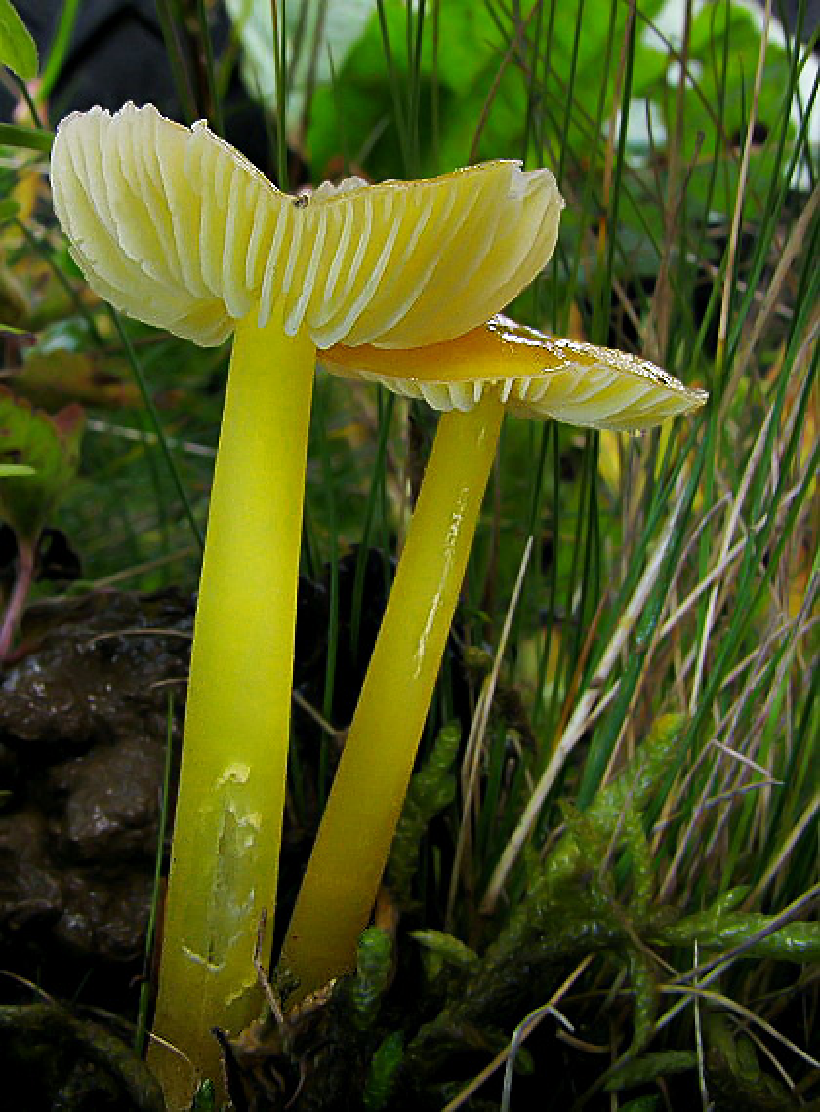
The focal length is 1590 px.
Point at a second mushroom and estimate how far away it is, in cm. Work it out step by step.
Position in the image: (434, 586)
Opposite edges: (299, 995), (533, 328)
Span in the image = √((533 - 299)² + (995 - 328)²) = 707 px
True span ≈ 5.5 cm
Distance = focal length · true span / span in the image = 1590 · 5.5 / 707 = 12.4 cm
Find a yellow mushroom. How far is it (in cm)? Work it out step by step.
Position in the image: (278, 317)
Opposite edges: (176, 1105), (293, 199)
Span in the image = √((293 - 176)² + (1105 - 199)²) = 914 px
True span ≈ 6.7 cm
Distance = focal length · true span / span in the image = 1590 · 6.7 / 914 = 11.7 cm
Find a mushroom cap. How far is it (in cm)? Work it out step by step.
Position in the image: (286, 244)
Opposite edges: (55, 209), (539, 268)
Span in the image = √((539 - 55)² + (268 - 209)²) = 488 px
True span ≈ 3.4 cm
Distance = focal length · true span / span in the image = 1590 · 3.4 / 488 = 11.1 cm
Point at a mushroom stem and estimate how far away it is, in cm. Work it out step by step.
Position in the image: (235, 711)
Opposite edges: (188, 1103), (276, 318)
Span in the image = √((276 - 188)² + (1103 - 318)²) = 790 px
True span ≈ 5.9 cm
Distance = focal length · true span / span in the image = 1590 · 5.9 / 790 = 11.9 cm
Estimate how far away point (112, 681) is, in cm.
14.5
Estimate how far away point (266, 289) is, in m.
0.112
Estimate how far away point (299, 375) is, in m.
0.117
